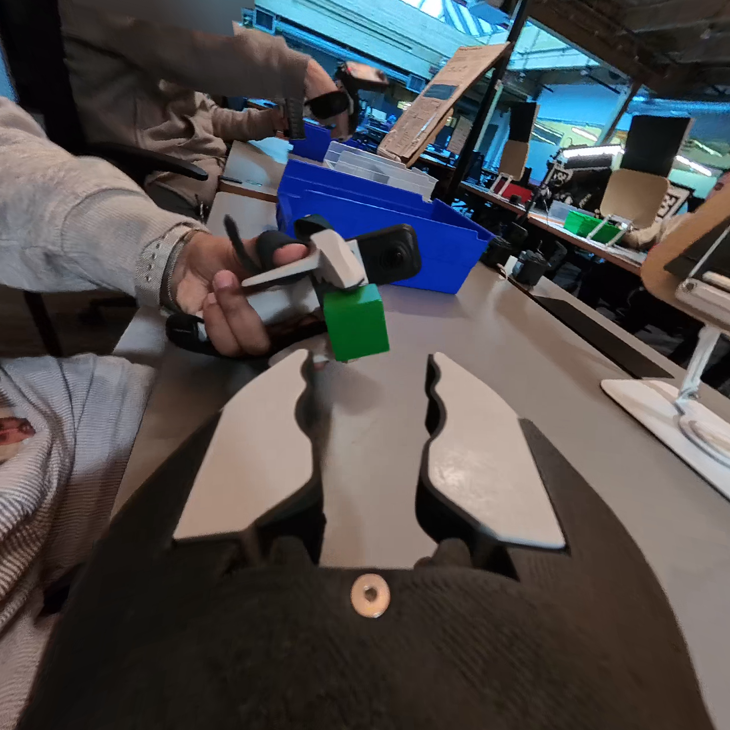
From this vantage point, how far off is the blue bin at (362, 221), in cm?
41.2
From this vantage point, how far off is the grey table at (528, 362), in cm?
41.0
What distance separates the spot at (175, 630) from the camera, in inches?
1.8
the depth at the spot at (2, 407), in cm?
26.4
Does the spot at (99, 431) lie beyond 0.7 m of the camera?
no
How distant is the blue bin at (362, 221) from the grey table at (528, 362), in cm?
27.8
